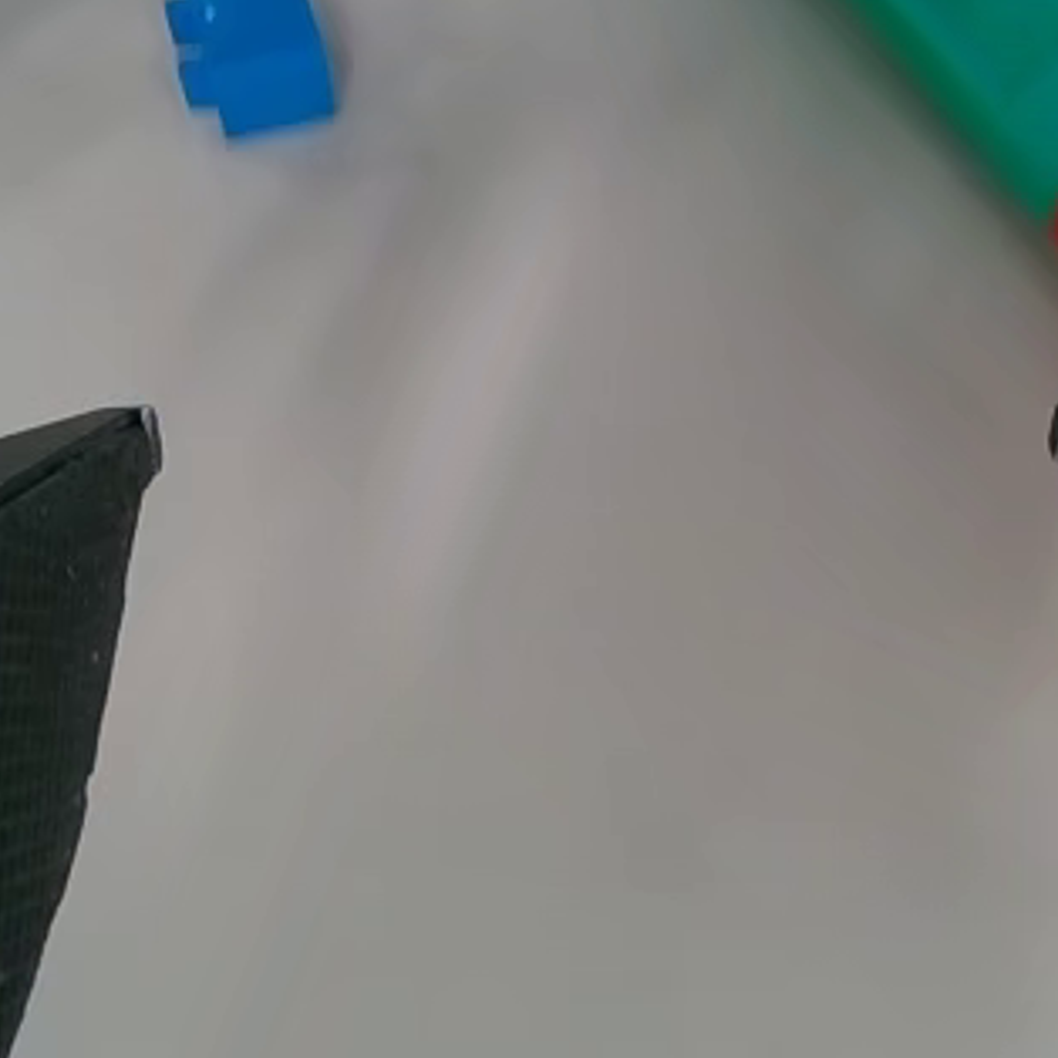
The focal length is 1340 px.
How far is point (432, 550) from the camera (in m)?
0.185
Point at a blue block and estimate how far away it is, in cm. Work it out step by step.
Position in the image: (244, 21)
Edge pixels: (181, 53), (316, 25)
Apparent size = √((316 − 181)² + (53 − 25)²) = 138 px
Actual size ≈ 2.3 cm
Distance = focal length × actual size ÷ apparent size = 1340 × 2.3 ÷ 138 = 22.3 cm
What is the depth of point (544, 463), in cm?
19.0
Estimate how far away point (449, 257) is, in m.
0.213
